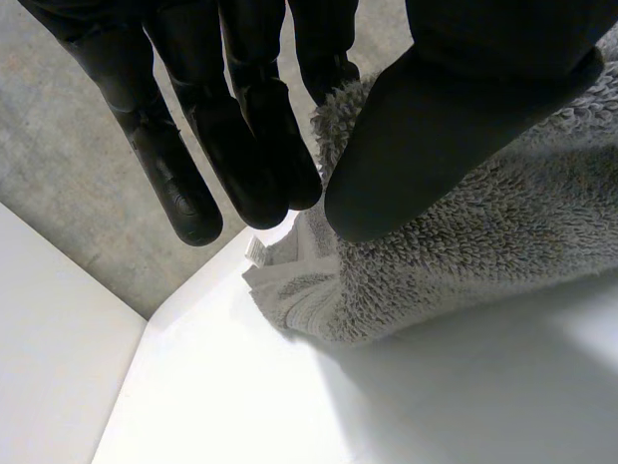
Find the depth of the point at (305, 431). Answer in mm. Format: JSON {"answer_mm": 214}
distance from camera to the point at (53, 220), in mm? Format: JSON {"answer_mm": 634}
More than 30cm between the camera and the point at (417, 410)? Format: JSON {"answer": false}
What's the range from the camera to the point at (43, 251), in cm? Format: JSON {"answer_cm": 60.0}
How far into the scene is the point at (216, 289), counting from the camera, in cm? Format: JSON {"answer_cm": 53.7}
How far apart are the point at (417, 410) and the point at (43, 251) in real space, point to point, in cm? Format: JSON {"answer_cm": 62.9}
